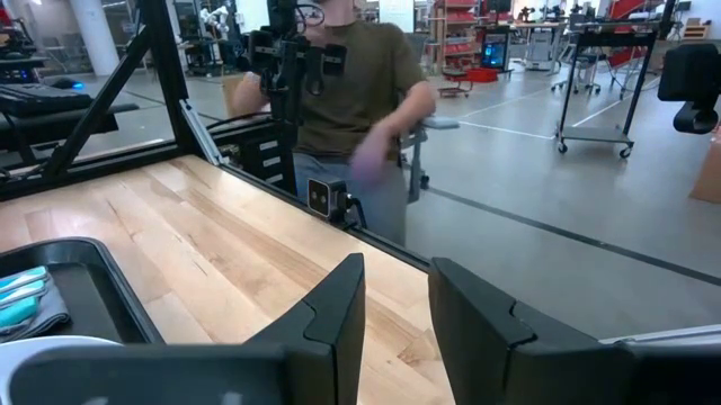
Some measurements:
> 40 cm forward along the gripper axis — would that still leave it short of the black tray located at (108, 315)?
nope
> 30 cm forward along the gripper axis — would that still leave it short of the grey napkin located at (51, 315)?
nope
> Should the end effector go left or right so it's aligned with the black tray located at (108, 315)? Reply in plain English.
The black tray located at (108, 315) is positioned to the gripper's left.
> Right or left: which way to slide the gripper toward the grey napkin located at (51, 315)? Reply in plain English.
The lateral correction needed for the grey napkin located at (51, 315) is to the left.
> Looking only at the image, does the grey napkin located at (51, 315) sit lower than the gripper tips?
Yep.
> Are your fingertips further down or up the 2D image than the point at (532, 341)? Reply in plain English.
The fingertips are further up in the 2D image.
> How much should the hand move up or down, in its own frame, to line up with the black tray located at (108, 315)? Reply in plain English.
The up/down move of the end effector in its own frame that lines it up with the black tray located at (108, 315) is 14.3 cm down.
